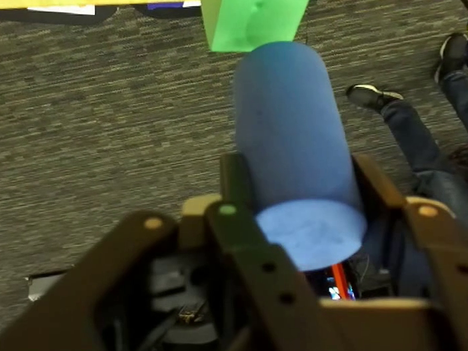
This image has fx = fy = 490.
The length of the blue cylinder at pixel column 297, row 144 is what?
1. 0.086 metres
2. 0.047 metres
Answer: 1. 0.086 metres
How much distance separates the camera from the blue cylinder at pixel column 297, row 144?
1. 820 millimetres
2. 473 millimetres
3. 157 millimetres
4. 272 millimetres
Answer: 3. 157 millimetres
